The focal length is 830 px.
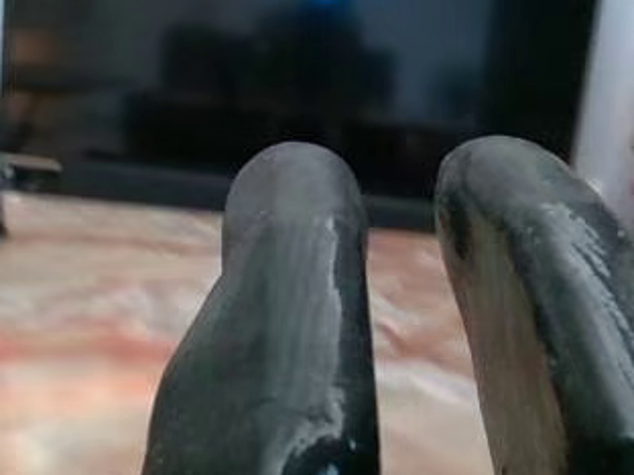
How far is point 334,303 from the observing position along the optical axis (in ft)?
0.23

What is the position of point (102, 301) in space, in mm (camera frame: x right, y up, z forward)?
(-161, -48, 616)

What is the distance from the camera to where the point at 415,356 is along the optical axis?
0.57 meters

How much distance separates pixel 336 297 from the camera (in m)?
0.07

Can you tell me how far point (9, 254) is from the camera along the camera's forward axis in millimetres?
703

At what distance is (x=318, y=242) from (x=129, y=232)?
0.75 metres

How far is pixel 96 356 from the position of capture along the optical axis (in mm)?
521

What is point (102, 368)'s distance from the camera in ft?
1.66

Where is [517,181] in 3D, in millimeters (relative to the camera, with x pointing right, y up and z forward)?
(20, 6, 83)

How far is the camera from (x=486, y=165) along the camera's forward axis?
3.46 inches

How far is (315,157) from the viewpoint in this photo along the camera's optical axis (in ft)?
0.33

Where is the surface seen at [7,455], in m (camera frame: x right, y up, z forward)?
(-0.152, -0.106, 0.404)

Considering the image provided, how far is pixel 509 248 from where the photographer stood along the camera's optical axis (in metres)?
0.07
